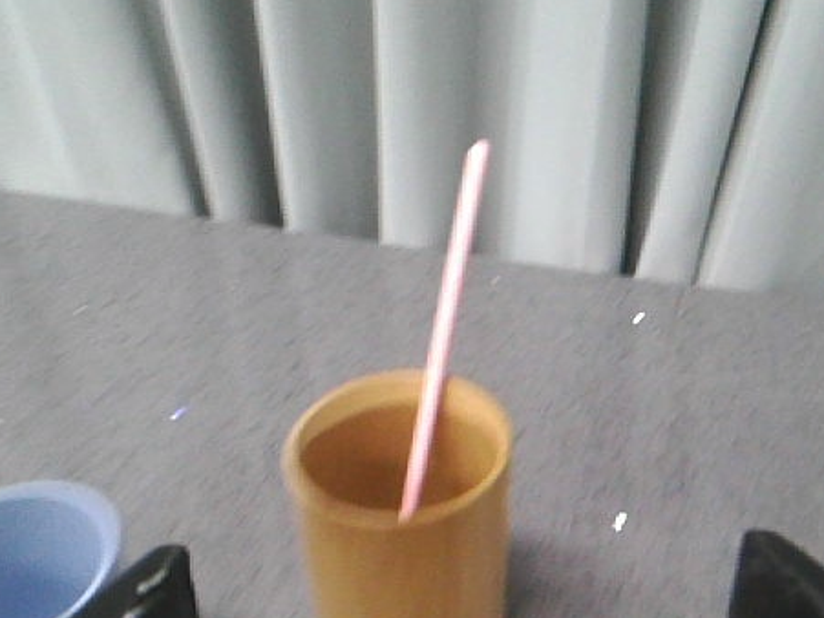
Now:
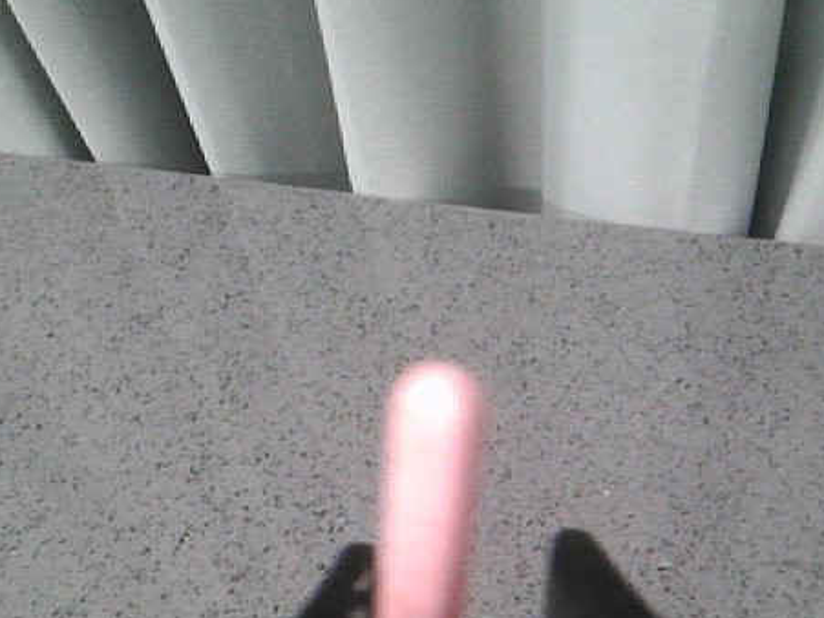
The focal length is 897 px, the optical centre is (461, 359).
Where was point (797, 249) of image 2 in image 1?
[644, 280]
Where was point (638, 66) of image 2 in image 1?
[554, 169]
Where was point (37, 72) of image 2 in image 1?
[188, 160]
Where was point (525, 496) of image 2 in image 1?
[481, 383]
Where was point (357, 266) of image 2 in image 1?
[384, 277]
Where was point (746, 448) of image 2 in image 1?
[604, 367]
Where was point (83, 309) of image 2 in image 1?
[214, 291]
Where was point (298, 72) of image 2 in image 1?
[353, 169]
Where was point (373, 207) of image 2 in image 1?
[394, 249]
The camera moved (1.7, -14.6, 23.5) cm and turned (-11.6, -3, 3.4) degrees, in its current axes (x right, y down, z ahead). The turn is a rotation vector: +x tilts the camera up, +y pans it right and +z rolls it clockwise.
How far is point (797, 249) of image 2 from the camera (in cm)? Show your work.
In image 1: (644, 280)
Lens distortion: small
With the camera's turn undone = (644, 280) rotated by (11.6, 3, -3.4) degrees = (691, 76)
Disparity in y = 76 - 249 = -173 px
Pixels from centre = 76 - 359 = -283 px
Depth = (focal length * move down - pixels from centre * move ahead) / disparity = (897 * (-14.6) - (-283) * 23.5) / (-173) = (-13096.2 - (-6650.5)) / (-173) = -6445.7 / (-173) = 37.3 cm
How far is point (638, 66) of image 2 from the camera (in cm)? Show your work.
In image 1: (554, 169)
Lens distortion: small
With the camera's turn undone = (554, 169) rotated by (11.6, 3, -3.4) degrees = (592, -41)
Disparity in y = -41 - 66 = -107 px
Pixels from centre = -41 - 359 = -400 px
Depth = (focal length * move down - pixels from centre * move ahead) / disparity = (897 * (-14.6) - (-400) * 23.5) / (-107) = (-13096.2 - (-9400)) / (-107) = -3696.2 / (-107) = 34.5 cm
